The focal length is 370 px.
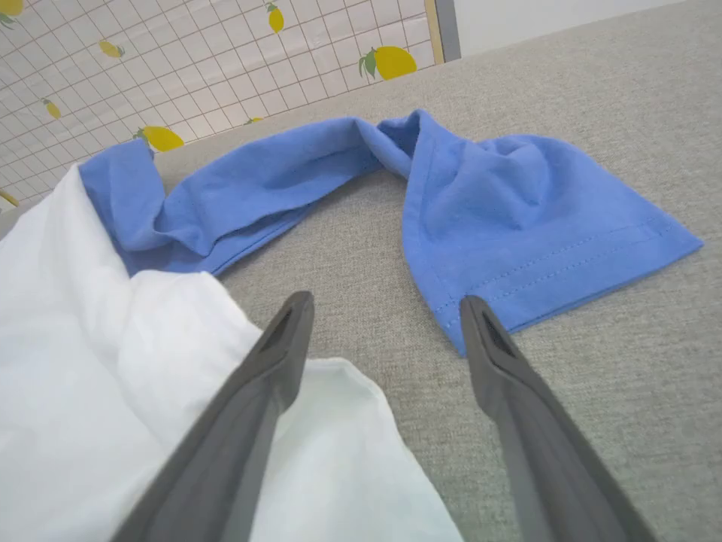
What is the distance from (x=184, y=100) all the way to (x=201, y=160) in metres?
0.641

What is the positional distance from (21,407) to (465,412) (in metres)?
0.211

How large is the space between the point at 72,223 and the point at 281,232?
0.128 meters

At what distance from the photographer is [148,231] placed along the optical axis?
19.6cm

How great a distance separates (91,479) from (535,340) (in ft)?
0.584

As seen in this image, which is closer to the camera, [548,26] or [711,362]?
[711,362]

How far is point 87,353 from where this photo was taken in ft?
0.621

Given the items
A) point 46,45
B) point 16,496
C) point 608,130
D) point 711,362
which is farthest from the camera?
point 46,45

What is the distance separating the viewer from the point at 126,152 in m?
0.241

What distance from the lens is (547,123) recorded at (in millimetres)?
201

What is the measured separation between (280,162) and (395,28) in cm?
68.3

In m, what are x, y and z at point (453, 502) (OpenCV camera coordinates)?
(0.026, 0.066, 0.105)

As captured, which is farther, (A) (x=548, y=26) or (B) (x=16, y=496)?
(A) (x=548, y=26)

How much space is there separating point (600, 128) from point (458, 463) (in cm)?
18.1

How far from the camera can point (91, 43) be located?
749 mm

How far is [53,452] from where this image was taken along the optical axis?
0.161 m

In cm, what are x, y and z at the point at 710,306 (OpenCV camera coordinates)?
(11.6, 1.2, 11.7)

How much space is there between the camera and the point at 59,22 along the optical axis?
0.721m

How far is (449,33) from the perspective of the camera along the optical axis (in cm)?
83.5

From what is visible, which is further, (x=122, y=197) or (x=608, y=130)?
(x=122, y=197)

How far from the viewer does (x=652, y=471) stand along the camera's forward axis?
0.094m

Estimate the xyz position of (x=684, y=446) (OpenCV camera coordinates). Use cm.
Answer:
(8.9, 4.8, 9.6)

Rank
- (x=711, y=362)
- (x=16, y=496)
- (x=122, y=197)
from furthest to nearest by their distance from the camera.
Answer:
(x=122, y=197) → (x=16, y=496) → (x=711, y=362)
